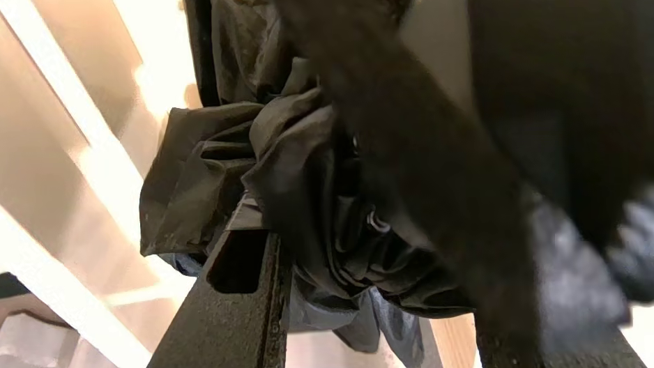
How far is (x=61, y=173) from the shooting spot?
191mm

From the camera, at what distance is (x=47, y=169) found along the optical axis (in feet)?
0.602

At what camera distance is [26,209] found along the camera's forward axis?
17.1cm

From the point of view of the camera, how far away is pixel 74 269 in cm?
19.1

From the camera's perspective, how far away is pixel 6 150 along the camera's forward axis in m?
0.166

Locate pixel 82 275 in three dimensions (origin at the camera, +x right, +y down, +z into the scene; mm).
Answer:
(-105, 39, 194)

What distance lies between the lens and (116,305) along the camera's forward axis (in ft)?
0.703

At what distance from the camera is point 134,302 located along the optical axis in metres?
0.229

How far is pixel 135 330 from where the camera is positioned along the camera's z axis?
0.738 feet

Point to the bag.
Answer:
[298, 207]
